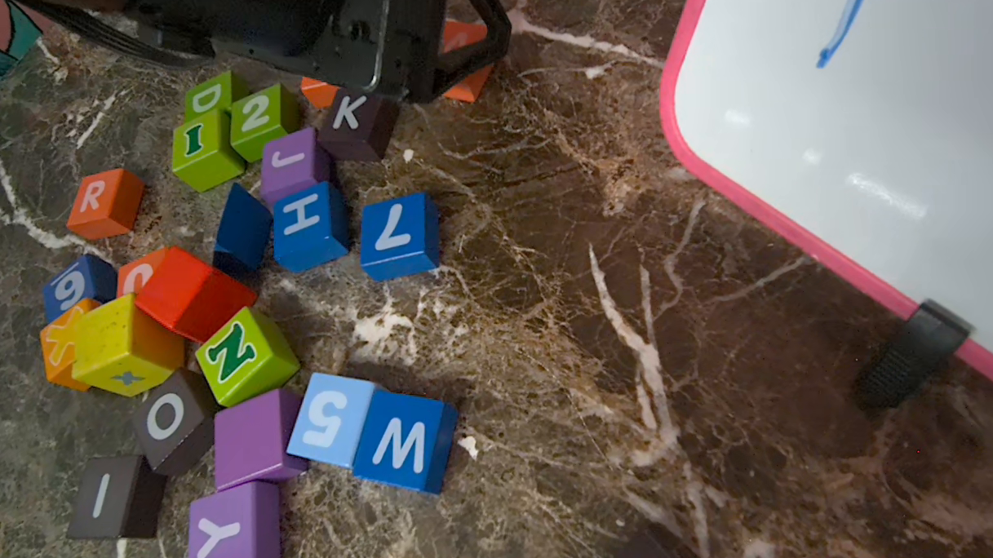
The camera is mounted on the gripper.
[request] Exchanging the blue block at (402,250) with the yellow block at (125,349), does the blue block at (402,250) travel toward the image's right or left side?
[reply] left
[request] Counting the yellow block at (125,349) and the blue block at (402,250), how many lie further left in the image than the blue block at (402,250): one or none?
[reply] one
